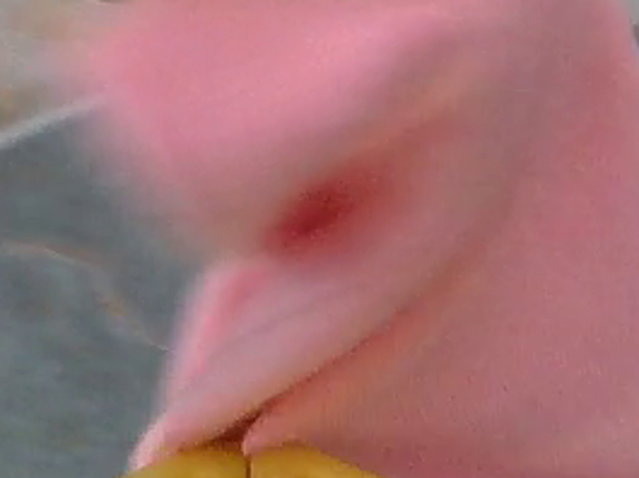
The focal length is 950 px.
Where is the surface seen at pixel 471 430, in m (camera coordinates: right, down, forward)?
(0.015, 0.019, 0.100)

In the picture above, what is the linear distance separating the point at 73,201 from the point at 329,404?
0.533m

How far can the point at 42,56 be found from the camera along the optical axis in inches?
27.84

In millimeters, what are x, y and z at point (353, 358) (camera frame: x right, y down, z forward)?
(3, 11, 90)

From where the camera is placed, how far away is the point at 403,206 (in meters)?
0.075

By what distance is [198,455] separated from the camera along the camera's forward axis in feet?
0.291

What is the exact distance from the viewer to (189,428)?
0.092 m

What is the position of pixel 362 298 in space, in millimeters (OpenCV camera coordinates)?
(4, 5, 81)

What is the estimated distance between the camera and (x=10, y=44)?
689 millimetres

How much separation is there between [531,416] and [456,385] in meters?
0.010

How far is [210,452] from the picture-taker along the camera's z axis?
8.8 centimetres

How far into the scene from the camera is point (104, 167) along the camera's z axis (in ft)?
2.012

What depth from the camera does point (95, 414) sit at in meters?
0.500

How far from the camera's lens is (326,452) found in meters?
0.098
